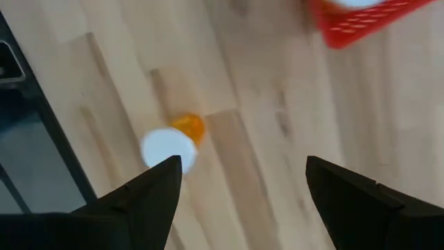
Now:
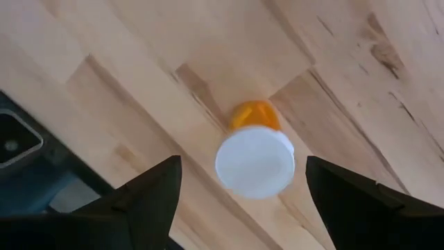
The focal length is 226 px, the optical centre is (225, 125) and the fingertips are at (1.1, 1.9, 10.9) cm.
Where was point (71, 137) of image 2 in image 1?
[48, 82]
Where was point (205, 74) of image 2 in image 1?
[168, 82]
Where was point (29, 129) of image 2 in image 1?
[17, 63]
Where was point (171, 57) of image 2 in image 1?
[149, 60]
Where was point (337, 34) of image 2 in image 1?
[260, 95]
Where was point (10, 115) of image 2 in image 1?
[6, 45]
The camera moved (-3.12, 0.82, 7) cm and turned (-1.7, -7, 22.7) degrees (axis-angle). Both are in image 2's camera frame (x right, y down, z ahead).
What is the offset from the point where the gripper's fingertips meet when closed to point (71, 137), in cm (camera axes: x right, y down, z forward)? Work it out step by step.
Same point in image 1: (48, 82)
Lens distortion: small
Corrected for the turn = (48, 82) rotated by (1.7, 7, -22.7) degrees = (84, 140)
Disparity in x = 84 - 71 = 13 px
Pixels from centre = 84 - 225 = -141 px
Depth = (focal length * move right - pixels from centre * move ahead) / disparity = (226 * (-3.12) - (-141) * 7) / 13 = (-705.12 - (-987)) / 13 = 281.88 / 13 = 21.7 cm
Right of the camera: about -15.0 cm
Down from the camera: about 1.1 cm
From the fingertips = (right, down, depth) - fingertips = (-15.0, 1.1, 21.7) - (1.1, 1.9, 10.9) = (-16.1, -0.8, 10.8) cm
Between the fingers? no
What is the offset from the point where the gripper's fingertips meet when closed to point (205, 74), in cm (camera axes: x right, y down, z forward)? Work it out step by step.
Same point in image 1: (168, 82)
Lens distortion: small
Corrected for the turn = (168, 82) rotated by (1.7, 7, -22.7) degrees = (183, 96)
Disparity in x = 183 - 205 = -22 px
Pixels from centre = 183 - 225 = -42 px
Depth = (focal length * move right - pixels from centre * move ahead) / disparity = (226 * (-3.12) - (-42) * 7) / (-22) = (-705.12 - (-294)) / (-22) = -411.12 / (-22) = 18.7 cm
Right of the camera = (x - centre x) * depth / focal length = (205 - 225) * 18.7 / 226 = -1.7 cm
Down from the camera = (y - centre y) * depth / focal length = (74 - 125) * 18.7 / 226 = -4.2 cm
From the fingertips = (right, down, depth) - fingertips = (-1.7, -4.2, 18.7) - (1.1, 1.9, 10.9) = (-2.8, -6.1, 7.8) cm
Between the fingers? no
